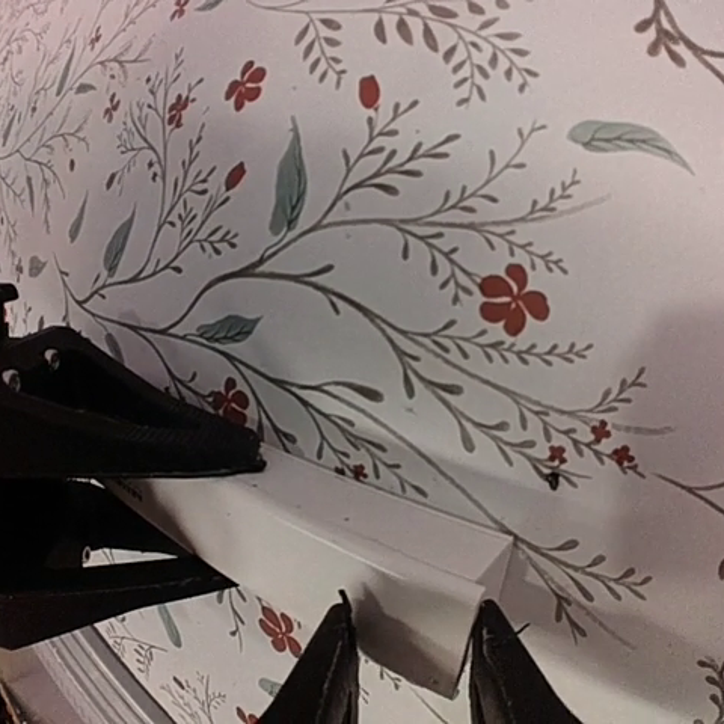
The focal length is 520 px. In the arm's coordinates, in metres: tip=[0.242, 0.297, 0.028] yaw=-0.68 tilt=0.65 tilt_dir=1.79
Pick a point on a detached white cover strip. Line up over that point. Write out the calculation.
Detached white cover strip: at (297, 531)
Where the gripper would land: (411, 621)
Offset right in the picture ≈ -0.023 m
Offset up in the picture ≈ 0.017 m
Picture right, in the arm's axes = (cos(yaw), sin(yaw)) = (cos(-0.68), sin(-0.68)) = (0.778, -0.629)
Picture up, in the arm's axes = (-sin(yaw), cos(yaw)) = (0.629, 0.778)
Move = offset right · picture right + offset up · picture up = -0.023 · (0.778, -0.629) + 0.017 · (0.629, 0.778) = (-0.007, 0.028) m
Goal = tip + move = (0.242, 0.297) + (-0.007, 0.028) = (0.235, 0.325) m
Length of the move = √((-0.007)² + 0.028²) = 0.029 m
Lined up before moving (within 0.02 m)? 0.029 ≥ 0.02, so no
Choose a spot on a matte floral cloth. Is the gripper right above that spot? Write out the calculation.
Matte floral cloth: at (525, 263)
Where the gripper would land: (411, 621)
Offset right in the picture ≈ 0.017 m
Offset up in the picture ≈ 0.070 m
Picture right, in the arm's axes = (cos(yaw), sin(yaw)) = (cos(-0.68), sin(-0.68)) = (0.778, -0.629)
Picture up, in the arm's axes = (-sin(yaw), cos(yaw)) = (0.629, 0.778)
Move = offset right · picture right + offset up · picture up = 0.017 · (0.778, -0.629) + 0.070 · (0.629, 0.778) = (0.057, 0.044) m
Goal = tip + move = (0.242, 0.297) + (0.057, 0.044) = (0.299, 0.341) m
Length of the move = √(0.057² + 0.044²) = 0.072 m
Lined up (within 0.02 m)? 0.072 ≥ 0.02, so no
